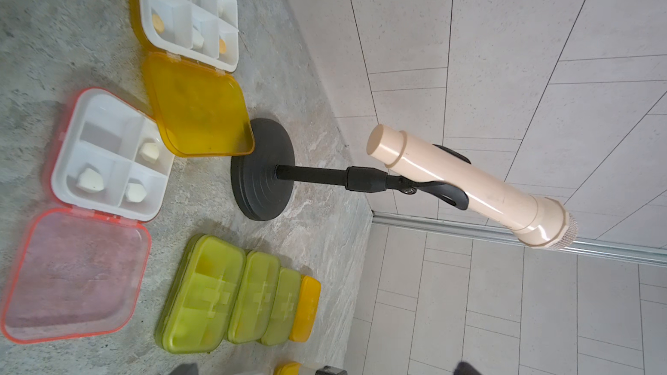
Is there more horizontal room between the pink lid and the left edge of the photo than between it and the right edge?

No

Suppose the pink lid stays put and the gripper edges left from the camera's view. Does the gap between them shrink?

Yes

